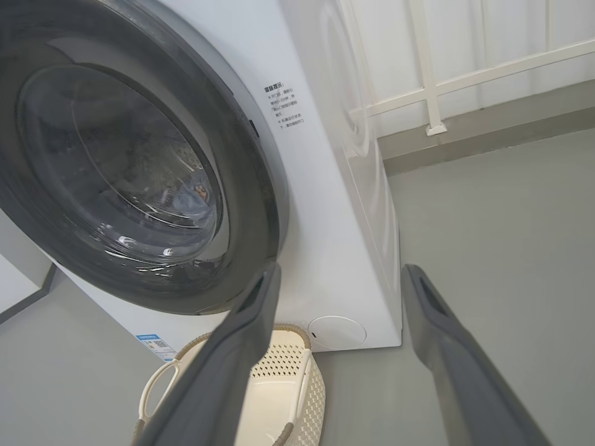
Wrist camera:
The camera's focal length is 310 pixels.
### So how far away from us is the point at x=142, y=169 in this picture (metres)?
0.464

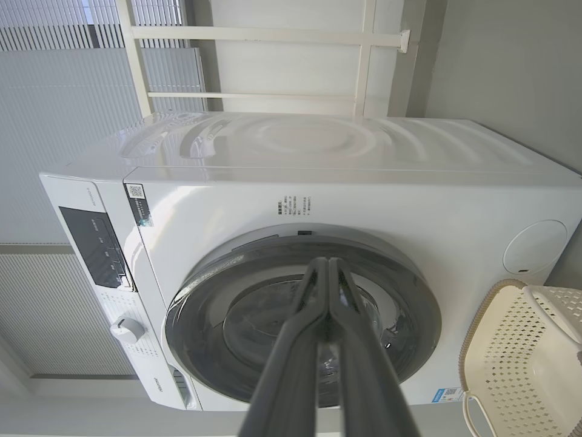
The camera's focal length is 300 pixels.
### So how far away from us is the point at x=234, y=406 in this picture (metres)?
0.662

